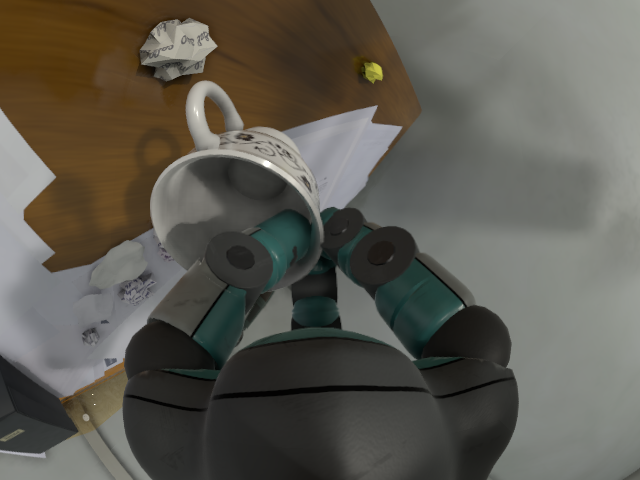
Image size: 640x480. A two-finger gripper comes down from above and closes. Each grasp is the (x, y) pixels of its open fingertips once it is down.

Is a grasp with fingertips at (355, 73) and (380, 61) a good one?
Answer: Yes

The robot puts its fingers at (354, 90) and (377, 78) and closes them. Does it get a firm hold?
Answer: No

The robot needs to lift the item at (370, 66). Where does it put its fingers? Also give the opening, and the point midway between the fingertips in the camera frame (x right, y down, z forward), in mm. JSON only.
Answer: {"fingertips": [[357, 84], [377, 54]], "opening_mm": 42, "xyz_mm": [51, -183, 242]}

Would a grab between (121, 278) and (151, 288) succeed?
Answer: Yes

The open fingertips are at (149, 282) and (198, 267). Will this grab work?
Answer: No

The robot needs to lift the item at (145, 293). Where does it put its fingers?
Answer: [[109, 299], [161, 269]]

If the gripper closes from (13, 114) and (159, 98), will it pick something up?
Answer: No

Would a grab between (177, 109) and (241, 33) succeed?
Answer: No

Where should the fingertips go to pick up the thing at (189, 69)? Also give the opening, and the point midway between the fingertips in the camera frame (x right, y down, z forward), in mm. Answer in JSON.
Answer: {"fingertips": [[143, 93], [213, 5]], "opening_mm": 60, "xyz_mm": [-75, -100, 99]}

